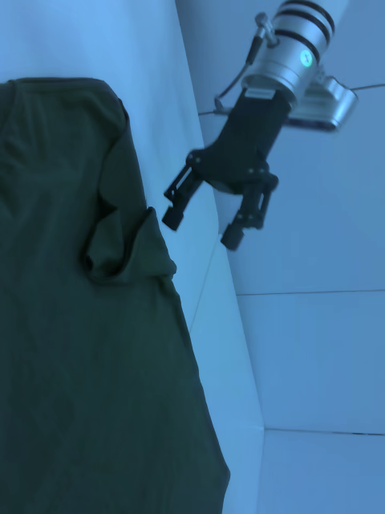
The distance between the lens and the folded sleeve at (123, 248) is 47.4 cm.
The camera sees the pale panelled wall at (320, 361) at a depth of 110.7 cm.
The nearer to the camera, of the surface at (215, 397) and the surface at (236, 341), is the surface at (215, 397).
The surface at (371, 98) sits 79.3 cm from the camera.
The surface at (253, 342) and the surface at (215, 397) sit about 33.5 cm from each other.
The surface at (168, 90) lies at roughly 67.4 cm from the camera.
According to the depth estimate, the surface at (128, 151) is 49.3 cm from the camera.
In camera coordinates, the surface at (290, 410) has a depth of 120.2 cm.
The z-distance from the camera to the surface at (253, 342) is 112.9 cm.
